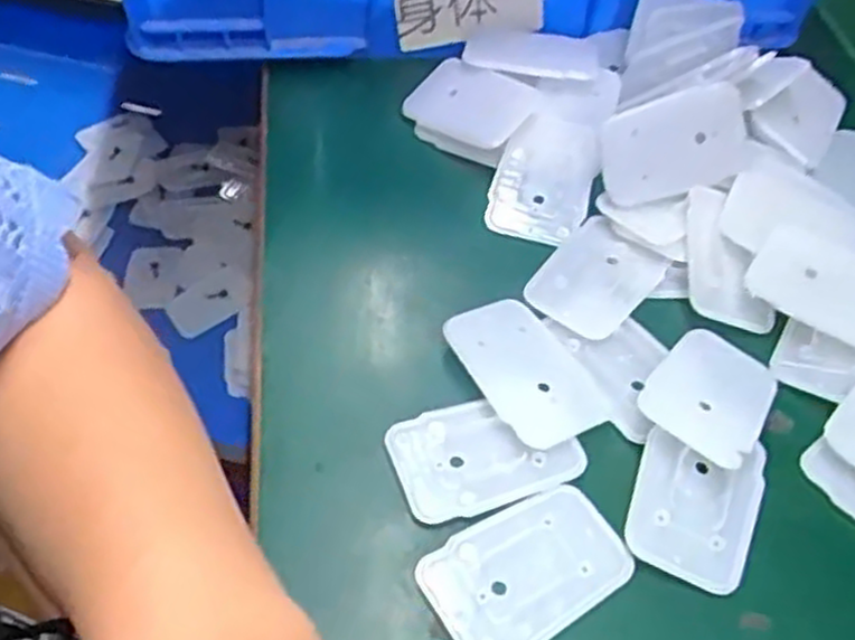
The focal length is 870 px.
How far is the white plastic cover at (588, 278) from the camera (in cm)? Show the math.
Endpoints: (629, 242), (559, 323)
Actual span: about 4.7 cm
Span in the image = sqrt((629 - 559)^2 + (323 - 242)^2) = 107 px
Depth = focal length * actual span / span in the image = 870 * 4.7 / 107 = 38.2 cm
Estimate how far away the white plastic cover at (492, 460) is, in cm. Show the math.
Endpoints: (405, 501), (577, 438)
Actual span: about 6.8 cm
Span in the image = sqrt((577 - 405)^2 + (501 - 438)^2) = 183 px
Depth = focal length * actual span / span in the image = 870 * 6.8 / 183 = 32.3 cm
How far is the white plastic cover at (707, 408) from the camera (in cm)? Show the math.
Endpoints: (656, 367), (760, 435)
Actual span: about 4.9 cm
Span in the image = sqrt((760 - 656)^2 + (435 - 367)^2) = 124 px
Depth = focal length * actual span / span in the image = 870 * 4.9 / 124 = 34.4 cm
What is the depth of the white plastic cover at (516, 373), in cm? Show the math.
Endpoints: (481, 306), (573, 436)
Actual span: about 6.4 cm
Span in the image = sqrt((573 - 481)^2 + (436 - 306)^2) = 159 px
Depth = focal length * actual span / span in the image = 870 * 6.4 / 159 = 35.0 cm
